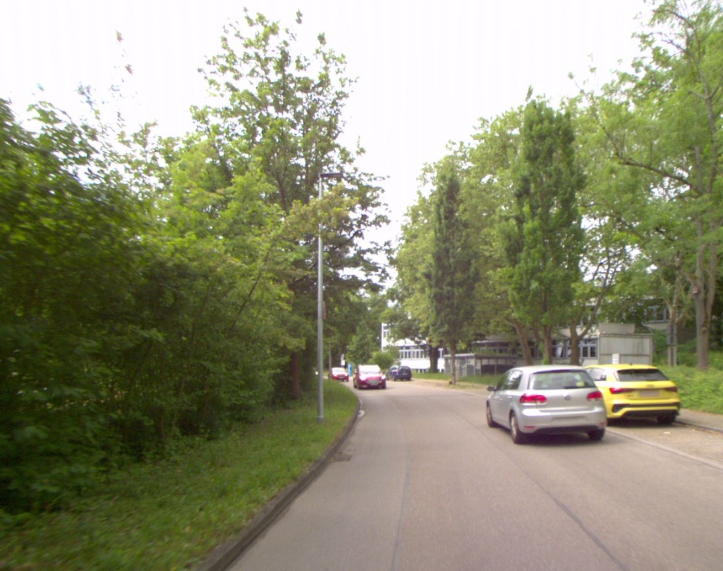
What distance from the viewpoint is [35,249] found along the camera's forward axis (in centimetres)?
533

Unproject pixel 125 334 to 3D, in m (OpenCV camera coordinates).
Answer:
(-2.99, 0.70, 7.12)

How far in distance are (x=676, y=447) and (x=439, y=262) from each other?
25.2m

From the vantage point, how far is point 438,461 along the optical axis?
8201mm

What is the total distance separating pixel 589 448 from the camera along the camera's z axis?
27.5 ft

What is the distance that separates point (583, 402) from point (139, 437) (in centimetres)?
754

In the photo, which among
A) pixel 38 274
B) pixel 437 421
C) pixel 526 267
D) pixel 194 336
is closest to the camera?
pixel 38 274

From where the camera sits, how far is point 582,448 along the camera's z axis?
843 cm

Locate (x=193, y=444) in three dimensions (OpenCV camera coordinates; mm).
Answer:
(-2827, 2781, 8944)

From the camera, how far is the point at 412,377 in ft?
158

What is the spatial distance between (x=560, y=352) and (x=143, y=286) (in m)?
66.2

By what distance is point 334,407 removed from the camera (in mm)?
17211

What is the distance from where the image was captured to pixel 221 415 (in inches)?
408

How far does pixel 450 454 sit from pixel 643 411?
4.51m

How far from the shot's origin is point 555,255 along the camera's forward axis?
56.2ft

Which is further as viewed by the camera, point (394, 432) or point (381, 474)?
point (394, 432)

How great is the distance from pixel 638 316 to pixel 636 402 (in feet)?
144

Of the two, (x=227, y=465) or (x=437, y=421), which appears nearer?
(x=227, y=465)

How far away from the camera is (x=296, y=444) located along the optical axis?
9.25 m

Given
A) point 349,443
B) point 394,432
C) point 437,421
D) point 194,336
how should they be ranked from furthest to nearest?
point 437,421, point 394,432, point 349,443, point 194,336

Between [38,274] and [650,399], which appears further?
[650,399]

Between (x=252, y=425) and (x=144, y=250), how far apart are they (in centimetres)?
783

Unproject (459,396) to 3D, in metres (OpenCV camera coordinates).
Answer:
(4.74, 5.20, 22.79)
